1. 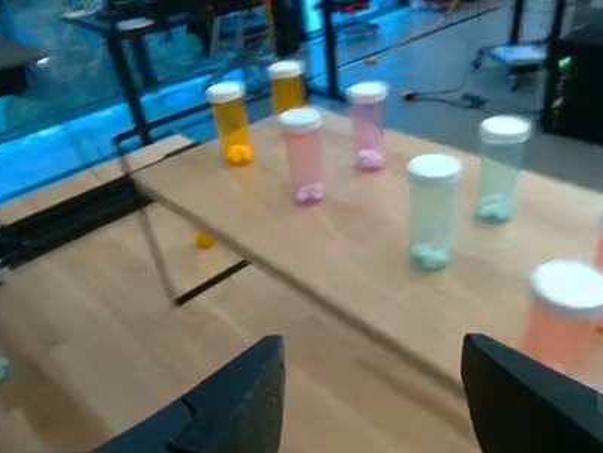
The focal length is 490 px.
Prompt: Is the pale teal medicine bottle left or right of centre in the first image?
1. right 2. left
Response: 1

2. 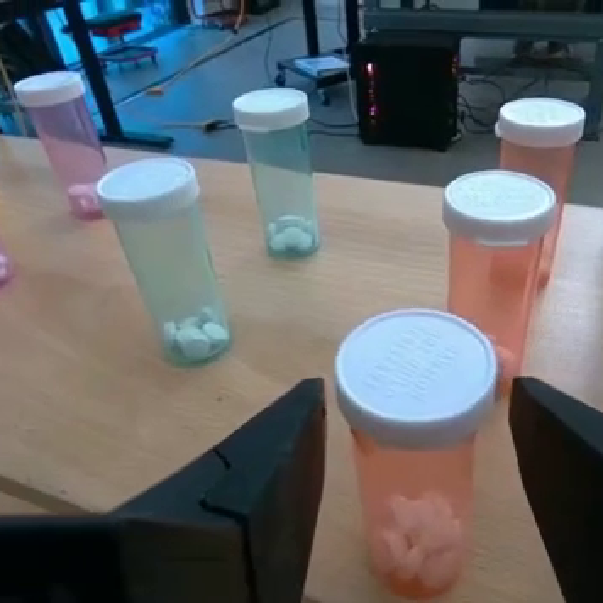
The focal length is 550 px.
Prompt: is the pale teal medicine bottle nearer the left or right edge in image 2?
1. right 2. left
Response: 2

